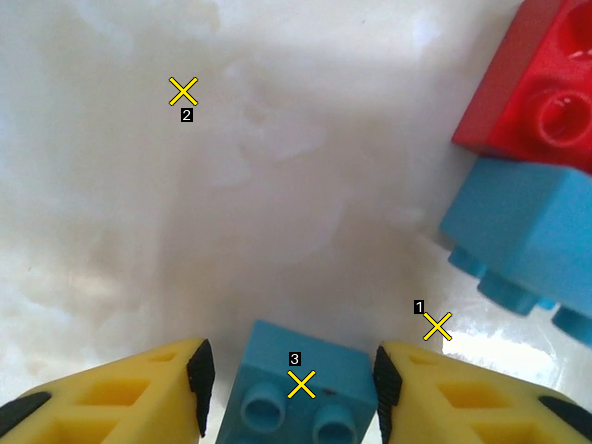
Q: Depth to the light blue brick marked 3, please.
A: about 7.9 centimeters
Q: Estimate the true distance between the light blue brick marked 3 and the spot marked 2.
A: about 7.2 centimeters
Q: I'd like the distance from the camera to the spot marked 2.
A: about 8.5 centimeters
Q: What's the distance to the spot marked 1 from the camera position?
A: about 9.4 centimeters
